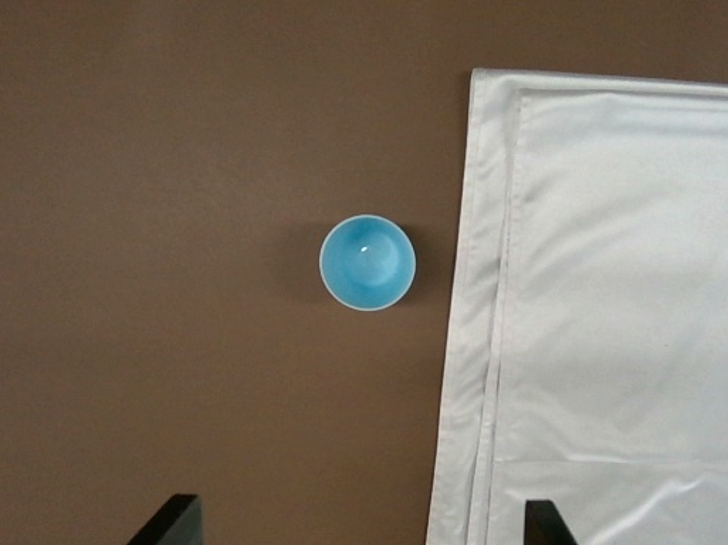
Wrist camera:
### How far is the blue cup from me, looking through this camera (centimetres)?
About 51.8cm.

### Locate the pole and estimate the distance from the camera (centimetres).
Pole not found.

